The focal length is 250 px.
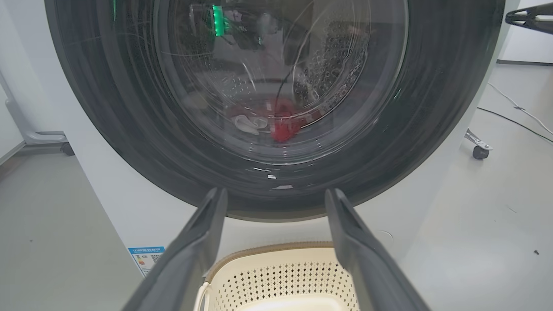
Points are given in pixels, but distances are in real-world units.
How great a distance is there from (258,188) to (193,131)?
0.110 meters

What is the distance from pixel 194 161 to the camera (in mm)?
301

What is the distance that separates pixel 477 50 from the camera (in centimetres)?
24.4

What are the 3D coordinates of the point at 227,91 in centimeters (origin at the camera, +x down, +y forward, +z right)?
(-8.9, 34.8, -6.9)

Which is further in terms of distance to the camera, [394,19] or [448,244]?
[448,244]

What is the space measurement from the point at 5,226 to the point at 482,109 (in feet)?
6.632

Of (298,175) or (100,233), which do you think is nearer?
(298,175)

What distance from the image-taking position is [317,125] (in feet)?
1.204

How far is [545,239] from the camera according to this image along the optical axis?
584mm

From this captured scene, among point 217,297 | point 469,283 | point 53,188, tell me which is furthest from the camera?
point 53,188

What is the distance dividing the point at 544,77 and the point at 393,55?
8.666ft

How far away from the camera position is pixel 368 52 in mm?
303

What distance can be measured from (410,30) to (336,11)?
86 millimetres

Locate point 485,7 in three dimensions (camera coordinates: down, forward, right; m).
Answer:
(-0.141, 0.219, 0.198)

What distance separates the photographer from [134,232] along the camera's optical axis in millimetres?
394

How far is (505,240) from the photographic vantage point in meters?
0.585

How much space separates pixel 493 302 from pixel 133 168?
0.675m

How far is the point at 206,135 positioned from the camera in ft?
1.066

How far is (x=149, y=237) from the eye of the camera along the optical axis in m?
0.402

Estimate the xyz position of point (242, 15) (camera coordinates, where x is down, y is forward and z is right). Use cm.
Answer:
(-16.8, 29.3, -4.1)

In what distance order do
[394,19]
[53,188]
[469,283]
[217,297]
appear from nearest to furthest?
1. [394,19]
2. [217,297]
3. [469,283]
4. [53,188]

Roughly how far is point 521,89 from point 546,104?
0.273 m
